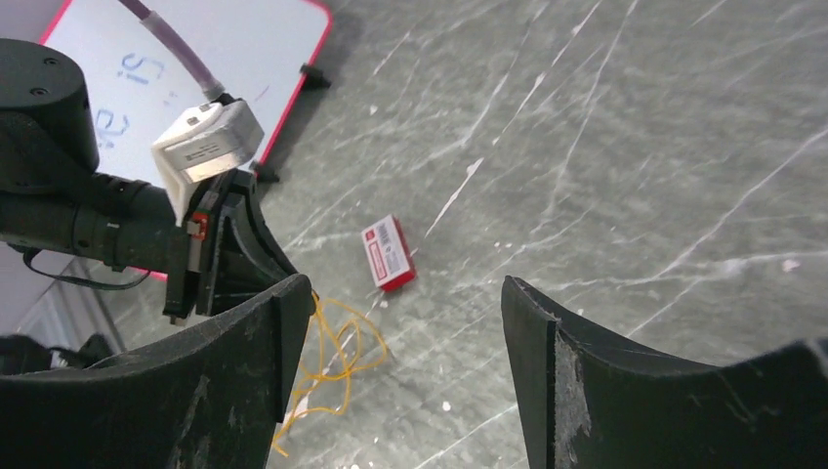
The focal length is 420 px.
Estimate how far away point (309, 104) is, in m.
0.60
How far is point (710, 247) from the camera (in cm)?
31.4
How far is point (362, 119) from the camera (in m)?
0.54
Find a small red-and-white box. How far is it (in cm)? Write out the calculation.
Pixel: (384, 239)
Edges: (368, 260), (408, 247)
Apparent span = sqrt((408 - 368)^2 + (260 - 247)^2) = 42 px
Real span ≈ 4.3 cm
Distance from the camera = focal length * real span / apparent span = 420 * 4.3 / 42 = 43.0 cm
